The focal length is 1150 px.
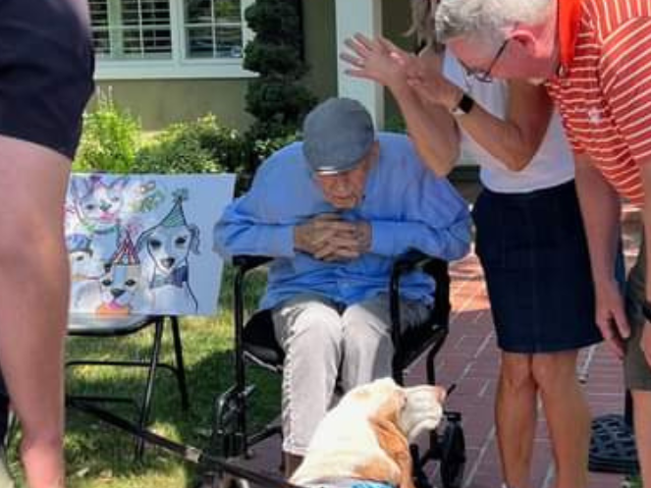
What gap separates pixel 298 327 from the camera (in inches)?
140

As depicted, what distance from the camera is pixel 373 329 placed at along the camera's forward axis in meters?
3.57

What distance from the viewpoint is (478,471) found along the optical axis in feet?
13.3

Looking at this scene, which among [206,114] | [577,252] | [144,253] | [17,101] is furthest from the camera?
[206,114]

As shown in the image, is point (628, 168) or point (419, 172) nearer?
point (628, 168)

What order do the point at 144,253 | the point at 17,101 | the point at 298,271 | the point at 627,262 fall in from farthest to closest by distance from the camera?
the point at 627,262 → the point at 144,253 → the point at 298,271 → the point at 17,101

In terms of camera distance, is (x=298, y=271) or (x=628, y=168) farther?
(x=298, y=271)

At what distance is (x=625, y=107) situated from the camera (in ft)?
7.98

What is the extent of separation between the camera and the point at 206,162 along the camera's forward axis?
918cm

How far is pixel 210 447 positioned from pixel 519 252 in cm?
136

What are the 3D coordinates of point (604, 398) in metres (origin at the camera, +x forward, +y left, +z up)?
(4.84, -1.19, -0.66)

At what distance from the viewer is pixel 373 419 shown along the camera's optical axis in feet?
10.2

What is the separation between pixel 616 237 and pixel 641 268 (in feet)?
0.64

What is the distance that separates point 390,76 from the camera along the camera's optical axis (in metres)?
3.25

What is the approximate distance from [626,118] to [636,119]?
2cm

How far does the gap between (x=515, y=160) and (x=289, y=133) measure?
6.31 m

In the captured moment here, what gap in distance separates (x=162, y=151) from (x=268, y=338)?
5.54m

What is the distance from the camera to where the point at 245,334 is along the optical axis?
3843mm

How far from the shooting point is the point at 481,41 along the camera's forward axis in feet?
8.40

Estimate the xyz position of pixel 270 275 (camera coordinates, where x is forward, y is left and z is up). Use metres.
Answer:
(3.94, 0.19, -0.11)

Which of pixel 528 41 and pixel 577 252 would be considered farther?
pixel 577 252

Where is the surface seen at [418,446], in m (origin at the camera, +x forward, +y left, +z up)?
(4.06, -0.33, -0.72)

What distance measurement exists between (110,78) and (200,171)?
8.33ft
